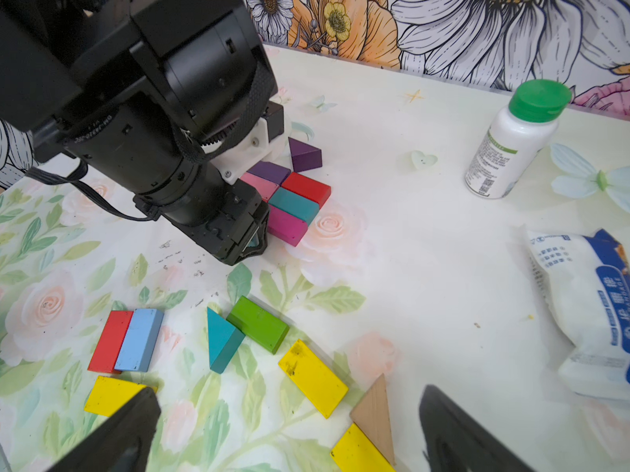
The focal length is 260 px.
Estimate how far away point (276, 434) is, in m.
0.230
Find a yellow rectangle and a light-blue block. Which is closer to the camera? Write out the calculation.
Yellow rectangle: at (301, 364), depth ≈ 24.0 cm
Light-blue block: at (135, 353), depth ≈ 26.9 cm
Comparison: 24.0 < 26.9
Closer: yellow rectangle
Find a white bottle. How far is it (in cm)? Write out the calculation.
Location: (524, 125)
Edge pixels: (494, 119), (537, 153)
Apparent size = √((537 − 494)² + (153 − 119)²) = 55 px
Physical size ≈ 5.0 cm
Distance = focal length × physical size ÷ apparent size = 260 × 5.0 ÷ 55 = 23.6 cm
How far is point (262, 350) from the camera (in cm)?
26.6
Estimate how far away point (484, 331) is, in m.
0.244
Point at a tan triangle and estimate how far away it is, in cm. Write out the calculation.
Location: (369, 413)
Edge pixels: (355, 423), (389, 419)
Apparent size = √((389 − 355)² + (423 − 419)²) = 34 px
Physical size ≈ 2.6 cm
Distance = focal length × physical size ÷ apparent size = 260 × 2.6 ÷ 34 = 19.9 cm
